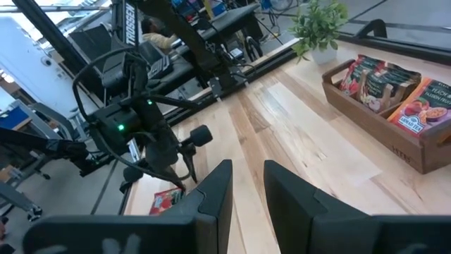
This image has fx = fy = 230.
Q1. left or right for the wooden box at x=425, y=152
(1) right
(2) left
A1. 1

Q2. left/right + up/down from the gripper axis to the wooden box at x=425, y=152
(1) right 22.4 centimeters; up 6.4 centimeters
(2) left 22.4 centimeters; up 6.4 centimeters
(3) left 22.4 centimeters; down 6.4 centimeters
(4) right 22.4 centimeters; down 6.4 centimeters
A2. 4

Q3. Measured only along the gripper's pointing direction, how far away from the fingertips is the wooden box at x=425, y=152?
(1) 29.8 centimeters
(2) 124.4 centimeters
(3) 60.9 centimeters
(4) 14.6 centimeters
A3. 4

